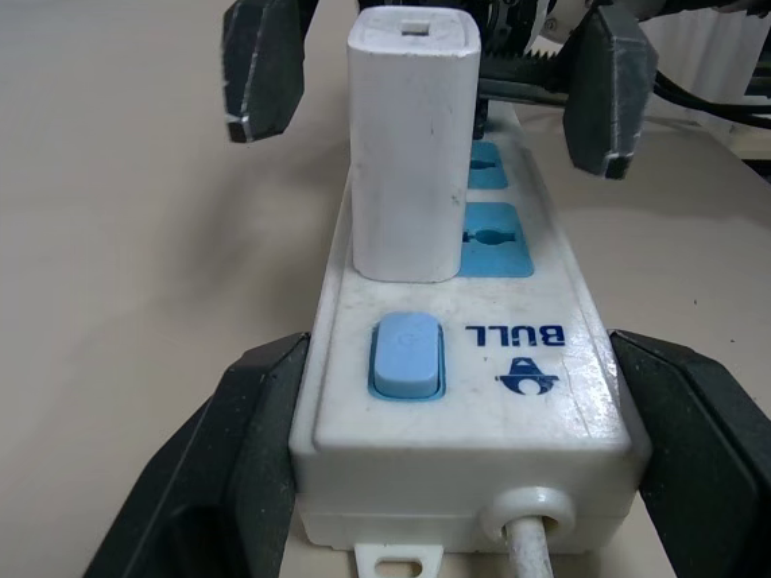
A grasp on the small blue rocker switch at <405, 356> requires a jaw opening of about 1.3 centimeters.
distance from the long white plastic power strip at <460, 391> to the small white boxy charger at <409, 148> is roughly 4.3 centimeters
